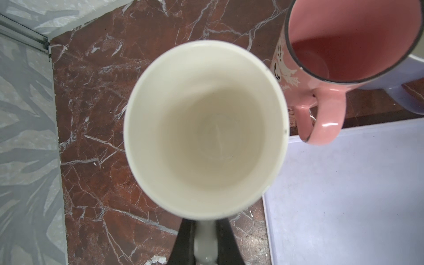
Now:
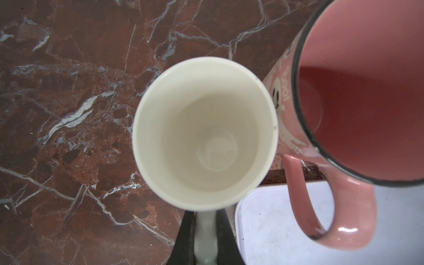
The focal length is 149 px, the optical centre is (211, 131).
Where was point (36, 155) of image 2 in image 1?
[113, 127]
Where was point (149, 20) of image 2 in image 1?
[189, 24]
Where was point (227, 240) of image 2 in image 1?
on the gripper
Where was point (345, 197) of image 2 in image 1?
[324, 100]
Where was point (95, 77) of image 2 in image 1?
hidden
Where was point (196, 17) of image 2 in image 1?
[223, 16]
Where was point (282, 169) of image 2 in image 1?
[297, 126]
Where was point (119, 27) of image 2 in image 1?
[168, 32]
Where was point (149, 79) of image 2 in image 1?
hidden
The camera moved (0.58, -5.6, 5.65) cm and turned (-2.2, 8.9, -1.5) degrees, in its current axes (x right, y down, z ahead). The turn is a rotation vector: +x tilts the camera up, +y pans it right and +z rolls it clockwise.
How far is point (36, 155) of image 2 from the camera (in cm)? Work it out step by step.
Match in image 1: (113, 127)
Lens distortion: small
With the camera's turn undone = (113, 127) rotated by (2.2, -8.9, 1.5) degrees = (76, 117)
Parallax in x = 76 - 36 = 40 px
Pixels from centre = 76 - 211 = -135 px
Depth = (focal length * move right - pixels from centre * move ahead) / parallax = (149 * 0.58 - (-135) * 5.65) / 40 = (86.42 - (-762.75)) / 40 = 849.17 / 40 = 21.2 cm
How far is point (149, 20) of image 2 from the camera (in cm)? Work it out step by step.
Match in image 1: (189, 24)
Lens distortion: small, but non-square pixels can throw off triangulation
Depth ~ 19.5 cm
